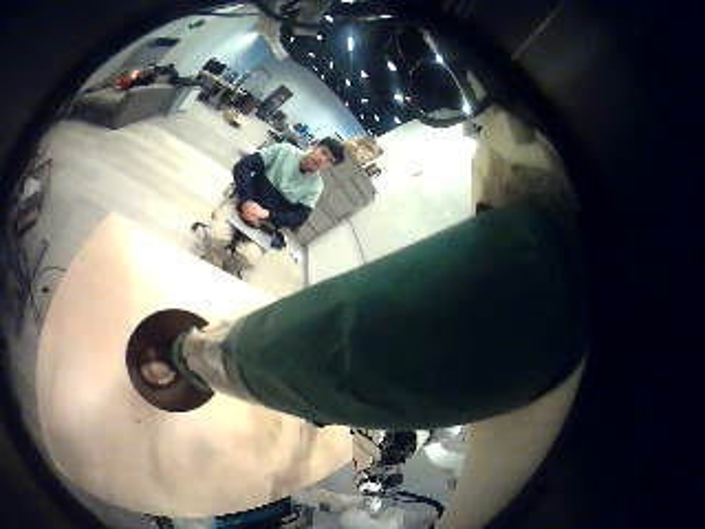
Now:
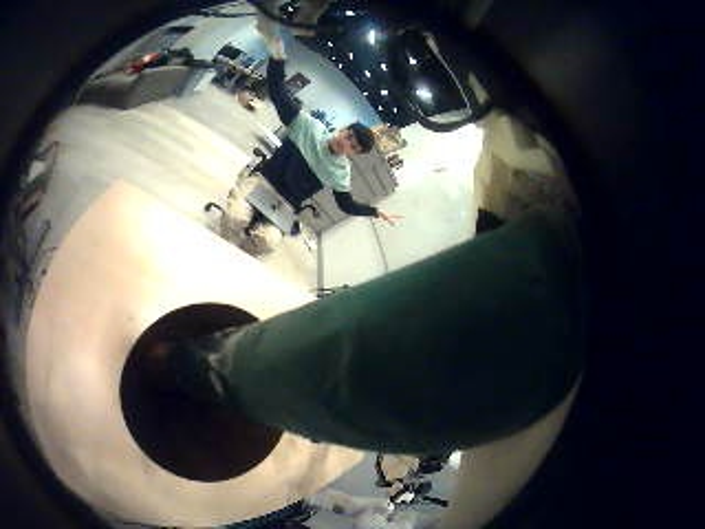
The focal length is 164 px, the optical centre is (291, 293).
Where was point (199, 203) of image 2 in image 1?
[186, 223]
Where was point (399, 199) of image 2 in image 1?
[380, 205]
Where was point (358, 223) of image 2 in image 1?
[340, 232]
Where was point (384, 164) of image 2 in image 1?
[362, 173]
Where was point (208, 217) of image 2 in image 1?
[195, 236]
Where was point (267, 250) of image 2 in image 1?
[249, 266]
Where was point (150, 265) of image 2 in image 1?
[143, 285]
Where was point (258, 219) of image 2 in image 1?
[239, 237]
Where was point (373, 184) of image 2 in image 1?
[353, 194]
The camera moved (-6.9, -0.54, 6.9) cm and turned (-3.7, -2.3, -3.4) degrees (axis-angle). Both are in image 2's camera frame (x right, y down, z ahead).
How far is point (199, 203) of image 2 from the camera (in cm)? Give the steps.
In image 1: (186, 223)
Lens distortion: too large to triangulate
Estimated depth ≈ 115.5 cm
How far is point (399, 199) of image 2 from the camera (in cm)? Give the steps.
In image 1: (380, 205)
Lens distortion: too large to triangulate
Estimated depth ≈ 157.7 cm
